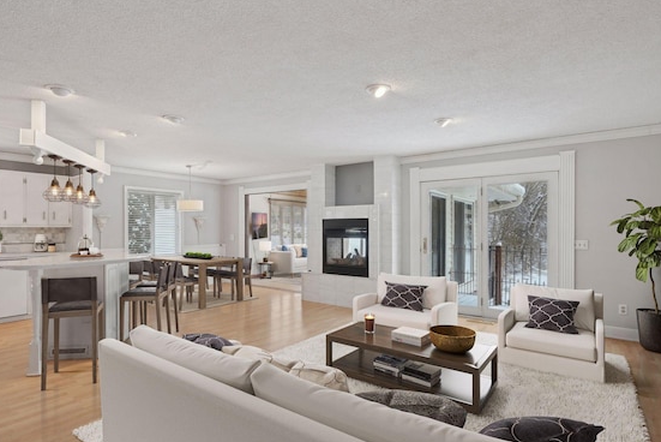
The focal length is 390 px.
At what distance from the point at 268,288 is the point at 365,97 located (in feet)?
19.3

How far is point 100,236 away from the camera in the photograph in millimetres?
7260

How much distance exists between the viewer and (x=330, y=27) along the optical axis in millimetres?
2314

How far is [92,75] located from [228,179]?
6.57 m

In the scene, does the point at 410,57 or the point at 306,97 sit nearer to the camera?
the point at 410,57

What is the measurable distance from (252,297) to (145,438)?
5687 millimetres

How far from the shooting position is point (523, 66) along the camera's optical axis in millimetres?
2963

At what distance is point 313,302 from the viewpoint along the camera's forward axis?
23.2 ft

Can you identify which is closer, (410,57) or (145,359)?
(145,359)

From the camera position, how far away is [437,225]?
20.9ft

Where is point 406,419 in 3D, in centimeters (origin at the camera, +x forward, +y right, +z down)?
(121, 23, 62)

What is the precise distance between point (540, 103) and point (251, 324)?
4.24m

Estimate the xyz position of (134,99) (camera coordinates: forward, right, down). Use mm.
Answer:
(3500, -1794, -1114)

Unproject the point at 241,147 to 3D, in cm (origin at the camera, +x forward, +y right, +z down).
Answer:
(568, -131, -108)

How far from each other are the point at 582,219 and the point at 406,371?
139 inches

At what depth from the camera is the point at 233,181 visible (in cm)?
945

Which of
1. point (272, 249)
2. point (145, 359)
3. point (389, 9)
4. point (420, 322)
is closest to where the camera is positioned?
point (145, 359)

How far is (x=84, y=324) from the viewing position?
3.87m

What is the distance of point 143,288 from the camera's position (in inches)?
168

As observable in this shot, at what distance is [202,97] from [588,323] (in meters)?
4.22

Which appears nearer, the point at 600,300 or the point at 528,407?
the point at 528,407

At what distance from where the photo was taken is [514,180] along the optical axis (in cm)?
564

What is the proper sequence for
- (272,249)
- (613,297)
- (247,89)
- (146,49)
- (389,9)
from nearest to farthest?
(389,9), (146,49), (247,89), (613,297), (272,249)
